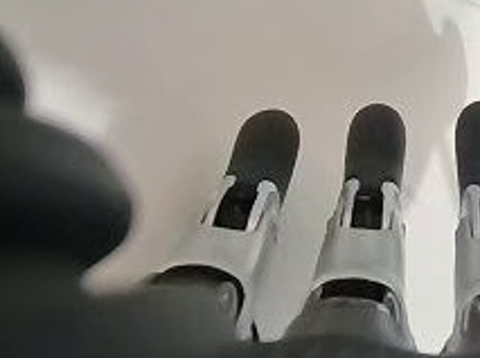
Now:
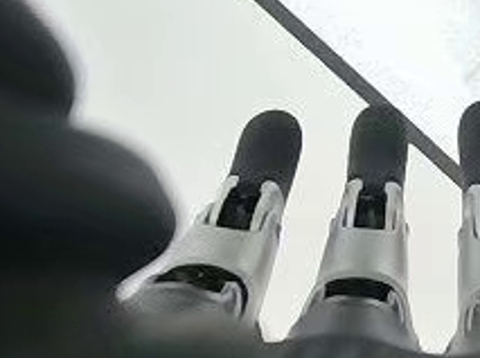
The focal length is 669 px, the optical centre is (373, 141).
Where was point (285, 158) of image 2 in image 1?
on the gripper
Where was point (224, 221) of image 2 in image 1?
on the gripper
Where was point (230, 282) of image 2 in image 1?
on the gripper
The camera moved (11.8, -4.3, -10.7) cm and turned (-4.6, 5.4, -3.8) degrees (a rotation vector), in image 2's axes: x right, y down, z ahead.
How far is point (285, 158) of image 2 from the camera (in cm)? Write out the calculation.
Match in image 1: it moves with the camera, so can't triangulate
Depth by eye ~ 13.2 cm
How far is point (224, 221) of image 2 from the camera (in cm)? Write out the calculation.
Match in image 1: it moves with the camera, so can't triangulate
Depth by eye ~ 11.1 cm
